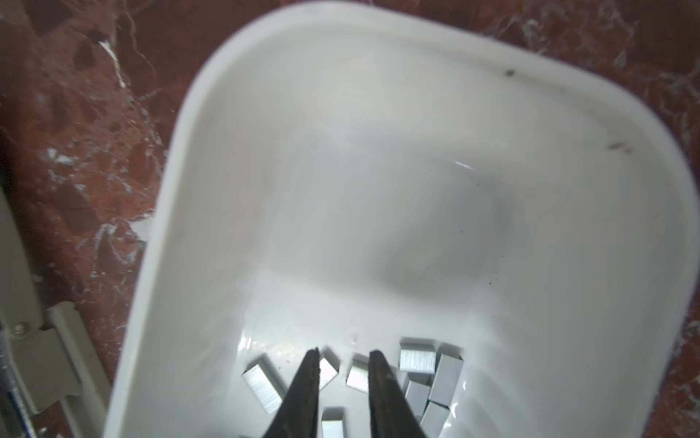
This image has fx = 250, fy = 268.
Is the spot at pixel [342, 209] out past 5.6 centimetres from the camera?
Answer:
Yes
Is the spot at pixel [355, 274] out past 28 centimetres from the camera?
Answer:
No
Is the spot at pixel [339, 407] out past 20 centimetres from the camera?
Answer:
No
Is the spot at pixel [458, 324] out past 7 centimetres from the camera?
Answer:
Yes
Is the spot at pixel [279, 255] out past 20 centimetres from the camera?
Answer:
No
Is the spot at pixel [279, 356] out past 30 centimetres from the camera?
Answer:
No
